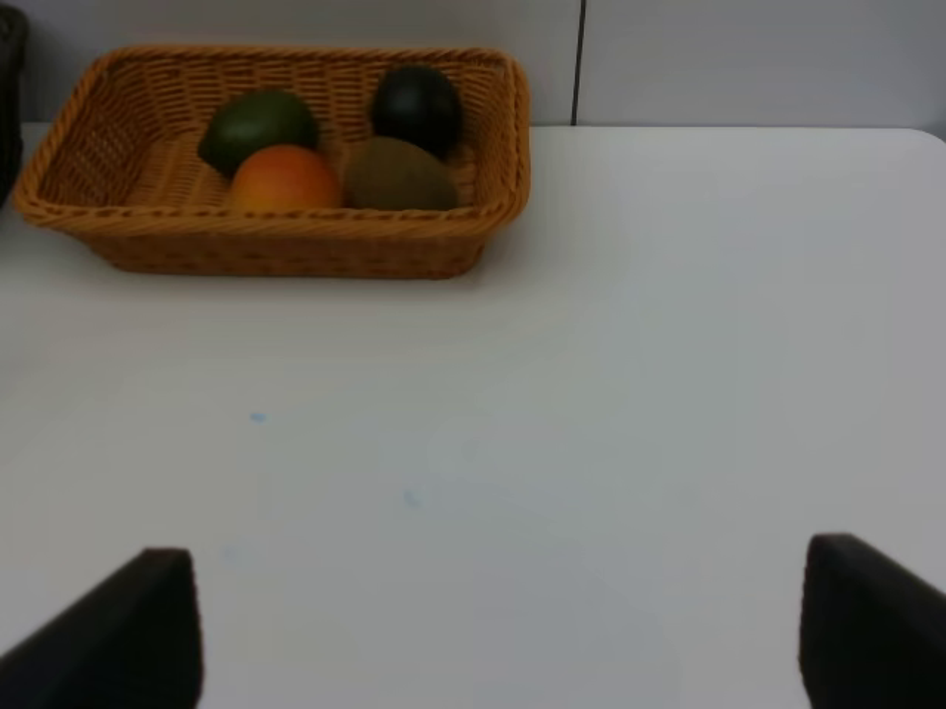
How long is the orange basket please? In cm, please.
29.2 cm
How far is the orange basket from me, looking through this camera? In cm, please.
51.1 cm
